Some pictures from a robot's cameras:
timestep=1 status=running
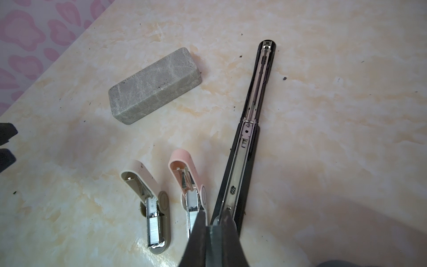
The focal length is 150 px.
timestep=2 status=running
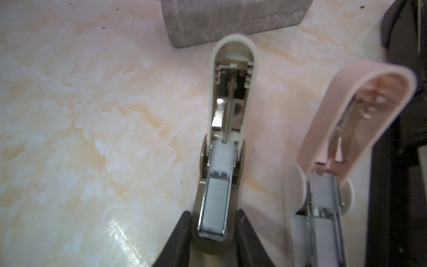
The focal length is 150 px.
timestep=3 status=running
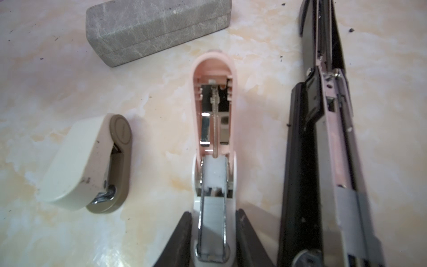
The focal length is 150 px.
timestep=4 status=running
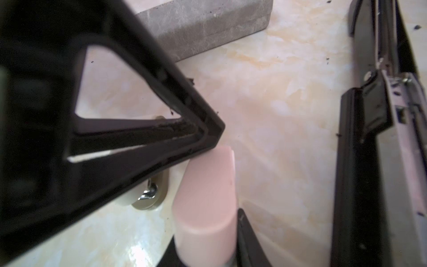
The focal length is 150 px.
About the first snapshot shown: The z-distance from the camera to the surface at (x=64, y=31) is 18.5 in.
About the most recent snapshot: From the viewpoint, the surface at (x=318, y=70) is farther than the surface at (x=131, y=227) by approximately 1.4 in.
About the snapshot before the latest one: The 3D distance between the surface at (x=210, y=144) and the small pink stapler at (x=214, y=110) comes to 0.8 in.
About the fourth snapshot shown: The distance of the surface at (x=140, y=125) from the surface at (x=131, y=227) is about 3.1 in.
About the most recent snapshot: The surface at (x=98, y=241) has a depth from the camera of 4.2 in.
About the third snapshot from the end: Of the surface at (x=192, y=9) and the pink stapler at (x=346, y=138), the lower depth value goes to the pink stapler at (x=346, y=138).
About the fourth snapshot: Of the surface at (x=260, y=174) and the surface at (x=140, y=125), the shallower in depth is the surface at (x=140, y=125).
